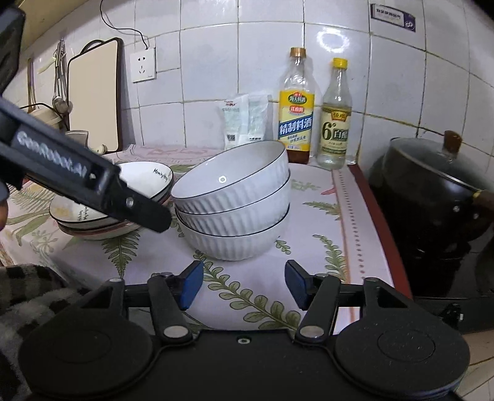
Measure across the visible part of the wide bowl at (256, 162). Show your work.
Real size ≈ 10.2 cm
Opposite edges: (174, 200), (287, 159)
Size in the image = √((287 − 174)² + (200 − 159)²) = 120 px
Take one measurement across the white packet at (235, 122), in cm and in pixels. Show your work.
Real size ≈ 5.6 cm
Opposite edges: (223, 122), (248, 122)
Size in the image = 248 − 223 = 25 px
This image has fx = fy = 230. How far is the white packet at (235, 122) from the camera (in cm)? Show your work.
Distance = focal length × real size / size in the image = 230 × 5.6 / 25 = 51.5 cm
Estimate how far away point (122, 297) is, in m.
0.075
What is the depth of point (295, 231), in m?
0.294
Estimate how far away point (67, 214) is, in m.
0.267
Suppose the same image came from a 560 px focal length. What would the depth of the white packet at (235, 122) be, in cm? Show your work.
Distance = focal length × real size / size in the image = 560 × 5.6 / 25 = 125.4 cm
